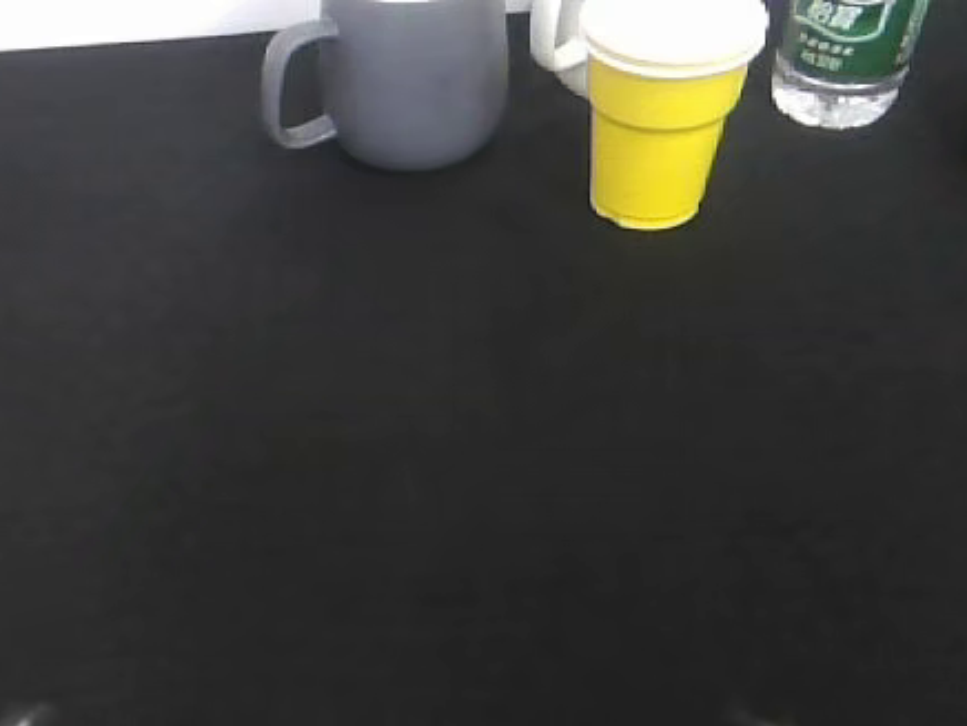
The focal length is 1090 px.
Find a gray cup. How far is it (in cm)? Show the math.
Pixel: (402, 78)
Opposite edges: (260, 85), (509, 85)
Size in pixels = 509 - 260 = 249 px
True size: about 11.3 cm
Depth = focal length * true size / size in pixels = 1090 * 11.3 / 249 = 49.5 cm
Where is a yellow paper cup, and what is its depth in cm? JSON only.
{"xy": [666, 114], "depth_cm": 42.4}
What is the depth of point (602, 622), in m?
0.331
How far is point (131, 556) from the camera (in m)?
0.360
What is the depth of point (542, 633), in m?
0.330
